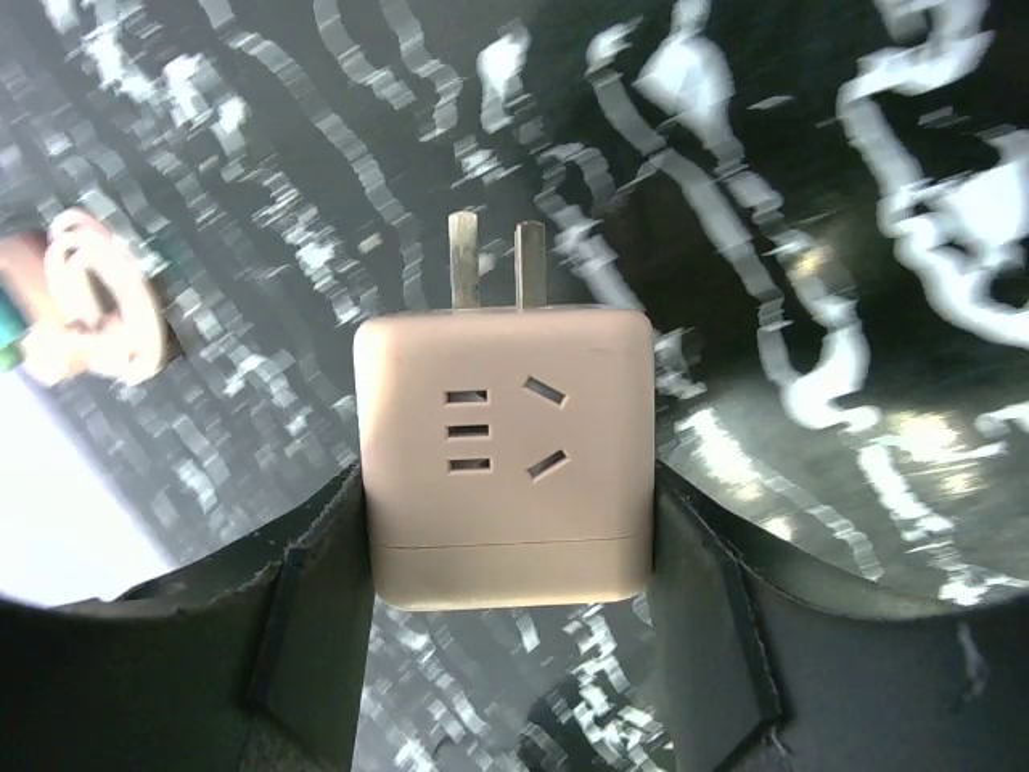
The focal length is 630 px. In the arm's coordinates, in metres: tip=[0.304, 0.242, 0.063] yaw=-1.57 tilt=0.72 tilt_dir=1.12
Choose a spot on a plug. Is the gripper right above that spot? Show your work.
Plug: at (505, 418)
Where the gripper would land: (513, 475)
Offset right in the image ~ 0.010 m
Offset up in the image ~ 0.028 m
Image right, in the arm's axes = (cos(yaw), sin(yaw)) = (cos(-1.57), sin(-1.57)) = (0.001, -1.000)
Image up, in the arm's axes = (-sin(yaw), cos(yaw)) = (1.000, 0.001)
Move = offset right * image right + offset up * image up = 0.010 * (0.001, -1.000) + 0.028 * (1.000, 0.001) = (0.028, -0.010) m
Target = tip + move = (0.304, 0.242) + (0.028, -0.010) = (0.332, 0.232) m
Distance to move = sqrt(0.028**2 + (-0.010)**2) = 0.030 m
Lined up (within 0.02 m)? 0.030 >= 0.02, so no
